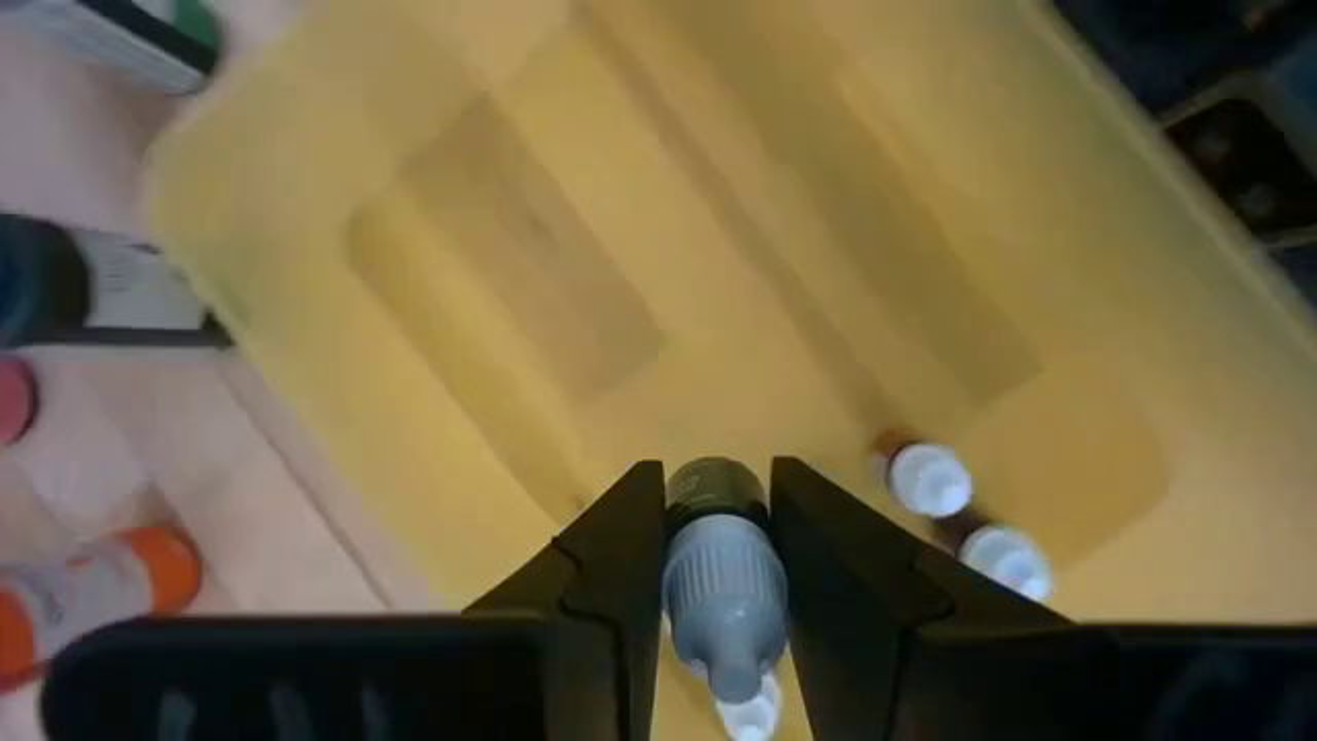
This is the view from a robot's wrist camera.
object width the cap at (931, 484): 22 millimetres
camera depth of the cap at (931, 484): 166 millimetres
